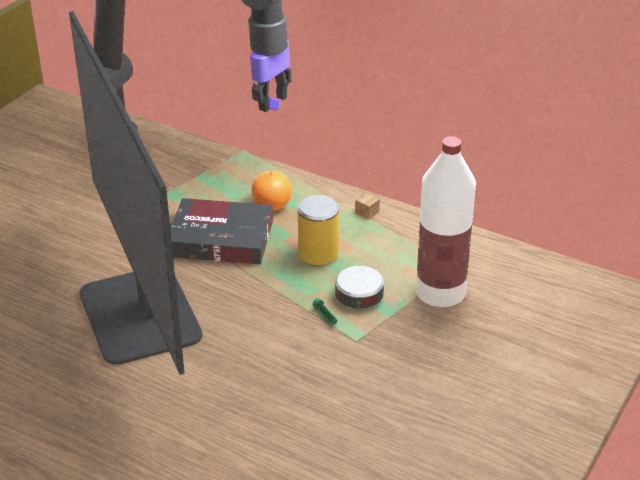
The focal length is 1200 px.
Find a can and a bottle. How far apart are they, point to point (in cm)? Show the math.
Can: pixel (318, 230), depth ≈ 212.3 cm
Bottle: pixel (445, 228), depth ≈ 198.3 cm
Gap in the image plane ≈ 20.9 cm
Depth gap = 212.3 − 198.3 = 14.0 cm
Distance = √(gap in the image plane² + depth gap²) = √(20.9² + 14.0²) = 25.2 cm
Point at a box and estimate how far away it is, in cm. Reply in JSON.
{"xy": [221, 230], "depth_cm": 220.1}
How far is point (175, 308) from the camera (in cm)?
172.5
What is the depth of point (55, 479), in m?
1.778
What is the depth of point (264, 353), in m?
1.994
